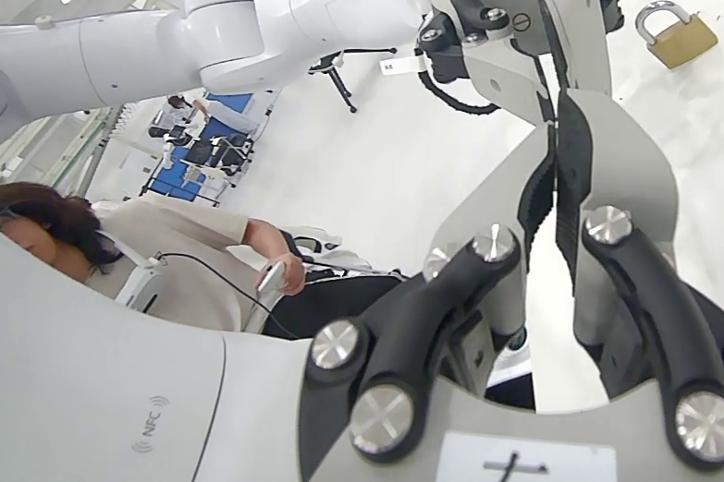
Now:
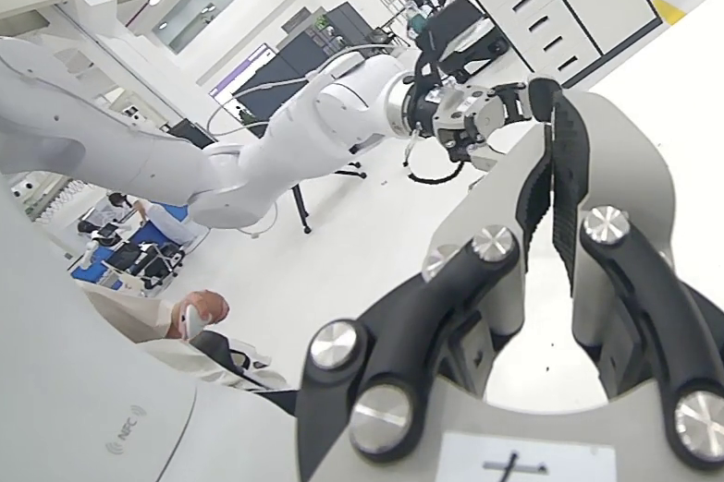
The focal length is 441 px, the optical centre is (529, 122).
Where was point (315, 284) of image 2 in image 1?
[370, 160]
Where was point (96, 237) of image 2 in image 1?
[169, 139]
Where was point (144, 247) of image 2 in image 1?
[215, 141]
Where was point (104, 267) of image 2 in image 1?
[185, 164]
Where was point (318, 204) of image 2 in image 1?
[358, 82]
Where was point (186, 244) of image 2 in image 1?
[251, 132]
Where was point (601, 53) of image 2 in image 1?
out of view
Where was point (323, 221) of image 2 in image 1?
[365, 99]
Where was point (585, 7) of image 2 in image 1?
out of view
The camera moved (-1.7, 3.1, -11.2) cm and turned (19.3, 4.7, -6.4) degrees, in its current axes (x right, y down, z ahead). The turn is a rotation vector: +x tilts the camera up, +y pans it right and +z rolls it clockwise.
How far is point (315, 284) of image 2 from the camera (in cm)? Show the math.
Same point in image 1: (370, 160)
Lens distortion: too large to triangulate
Depth ≈ 292.5 cm
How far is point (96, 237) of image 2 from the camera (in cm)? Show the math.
Same point in image 1: (169, 139)
Lens distortion: too large to triangulate
Depth ≈ 445.9 cm
